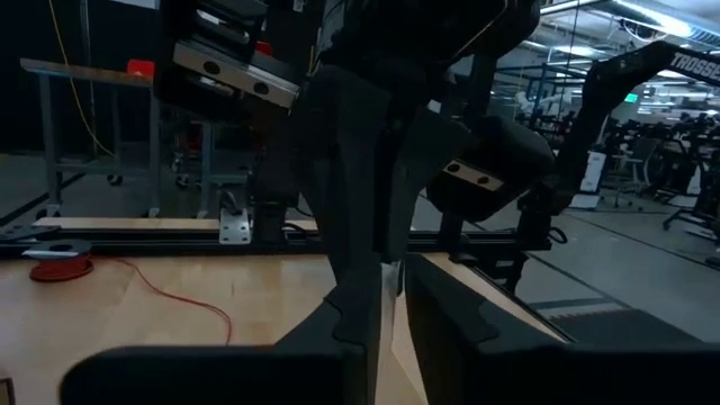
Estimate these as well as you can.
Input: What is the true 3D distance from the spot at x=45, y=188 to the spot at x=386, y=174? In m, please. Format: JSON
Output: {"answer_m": 3.78}
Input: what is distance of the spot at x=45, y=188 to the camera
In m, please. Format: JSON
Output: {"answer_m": 2.92}
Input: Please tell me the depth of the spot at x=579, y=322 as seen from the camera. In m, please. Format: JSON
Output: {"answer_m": 1.95}
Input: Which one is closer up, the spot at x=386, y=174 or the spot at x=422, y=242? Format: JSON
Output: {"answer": "spot at x=386, y=174"}
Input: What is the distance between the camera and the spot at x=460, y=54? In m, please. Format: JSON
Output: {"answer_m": 0.17}
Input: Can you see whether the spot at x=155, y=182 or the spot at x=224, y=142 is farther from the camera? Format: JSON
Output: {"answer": "spot at x=224, y=142"}
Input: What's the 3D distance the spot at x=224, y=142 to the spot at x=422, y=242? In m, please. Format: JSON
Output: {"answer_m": 2.95}
